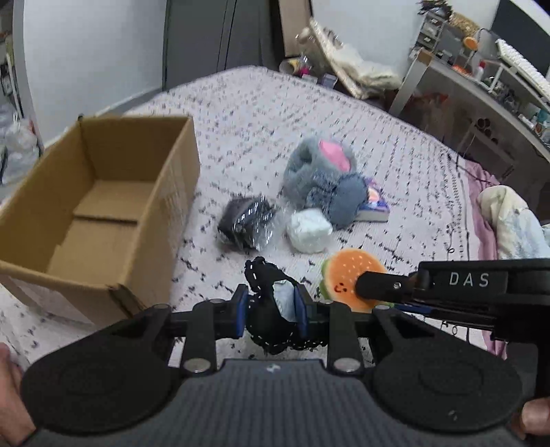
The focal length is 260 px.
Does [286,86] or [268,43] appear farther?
[268,43]

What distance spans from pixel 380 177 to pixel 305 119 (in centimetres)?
20.3

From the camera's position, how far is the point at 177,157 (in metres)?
0.20

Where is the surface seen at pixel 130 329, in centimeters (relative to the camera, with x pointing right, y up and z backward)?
(-5.0, -3.5, -7.5)

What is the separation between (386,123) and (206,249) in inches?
21.15

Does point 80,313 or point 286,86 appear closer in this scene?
point 80,313

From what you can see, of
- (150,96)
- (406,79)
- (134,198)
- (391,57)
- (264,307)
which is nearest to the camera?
(264,307)

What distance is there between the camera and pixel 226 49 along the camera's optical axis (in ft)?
3.73

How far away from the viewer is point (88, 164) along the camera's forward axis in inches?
10.25

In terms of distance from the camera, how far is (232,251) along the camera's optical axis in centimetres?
25.4

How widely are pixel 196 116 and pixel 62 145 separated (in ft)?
0.88

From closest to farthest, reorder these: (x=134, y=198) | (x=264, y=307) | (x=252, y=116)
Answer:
(x=264, y=307)
(x=134, y=198)
(x=252, y=116)

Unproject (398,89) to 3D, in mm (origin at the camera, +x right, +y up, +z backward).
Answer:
(420, 464, -682)

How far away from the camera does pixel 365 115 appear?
0.56 metres

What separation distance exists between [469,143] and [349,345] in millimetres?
1089

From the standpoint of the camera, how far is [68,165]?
21.9 cm

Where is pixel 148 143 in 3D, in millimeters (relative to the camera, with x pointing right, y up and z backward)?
(-140, 97, -253)

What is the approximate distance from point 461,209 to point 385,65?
2.764 feet

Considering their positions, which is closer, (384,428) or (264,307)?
(384,428)

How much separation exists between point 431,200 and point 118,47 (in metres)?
1.58

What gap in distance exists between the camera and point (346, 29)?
84.3 centimetres

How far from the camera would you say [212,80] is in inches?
21.77

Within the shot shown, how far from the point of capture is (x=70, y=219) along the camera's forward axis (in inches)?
9.18
